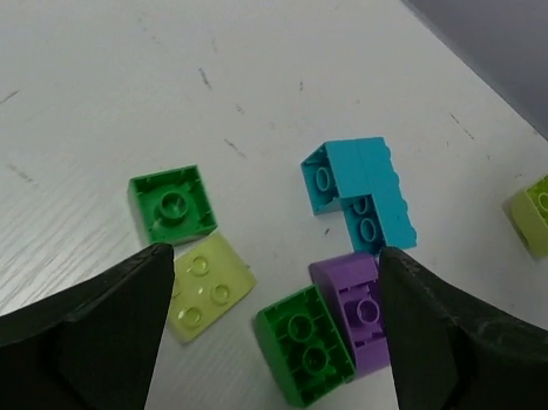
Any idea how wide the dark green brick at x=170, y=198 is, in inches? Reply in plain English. A gripper closing on the dark green brick at x=170, y=198 needs an opening of about 1.3 inches.
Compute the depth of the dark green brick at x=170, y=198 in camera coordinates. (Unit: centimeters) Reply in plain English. The range from the camera to the dark green brick at x=170, y=198 is 21.4 centimeters.
